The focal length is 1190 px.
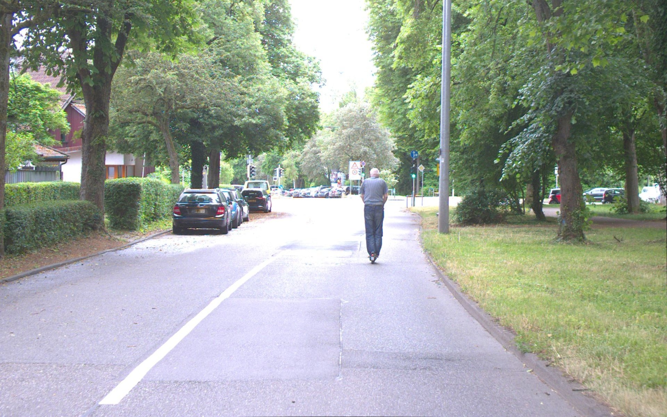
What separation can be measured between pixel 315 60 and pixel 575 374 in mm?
58658

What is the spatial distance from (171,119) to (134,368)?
137ft

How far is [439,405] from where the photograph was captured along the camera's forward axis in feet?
28.4

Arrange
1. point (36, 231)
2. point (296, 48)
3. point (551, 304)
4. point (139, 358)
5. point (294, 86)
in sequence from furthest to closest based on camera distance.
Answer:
point (296, 48) → point (294, 86) → point (36, 231) → point (551, 304) → point (139, 358)

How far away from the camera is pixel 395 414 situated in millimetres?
8231

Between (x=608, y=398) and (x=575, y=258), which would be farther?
(x=575, y=258)

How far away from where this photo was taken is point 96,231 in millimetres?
29628

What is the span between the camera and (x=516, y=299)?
15144 millimetres

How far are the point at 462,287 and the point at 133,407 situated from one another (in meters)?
10.1

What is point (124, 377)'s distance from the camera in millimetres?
9602

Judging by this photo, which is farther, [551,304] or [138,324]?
[551,304]

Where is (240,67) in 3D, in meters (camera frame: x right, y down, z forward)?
(-4.54, -6.81, 59.73)

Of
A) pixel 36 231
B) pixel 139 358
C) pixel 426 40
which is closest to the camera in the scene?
pixel 139 358

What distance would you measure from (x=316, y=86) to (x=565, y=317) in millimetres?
45156

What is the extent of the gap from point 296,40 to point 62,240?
4141 cm

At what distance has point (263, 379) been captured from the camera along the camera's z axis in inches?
372

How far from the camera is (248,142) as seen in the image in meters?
60.5

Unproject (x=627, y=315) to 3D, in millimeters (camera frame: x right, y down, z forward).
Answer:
(3404, 1261, 13656)

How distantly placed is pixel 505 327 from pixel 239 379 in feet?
13.2

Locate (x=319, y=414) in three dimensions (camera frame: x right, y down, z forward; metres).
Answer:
(-0.08, 1.42, 8.11)

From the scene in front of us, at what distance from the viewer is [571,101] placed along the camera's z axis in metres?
27.7

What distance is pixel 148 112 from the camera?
1982 inches
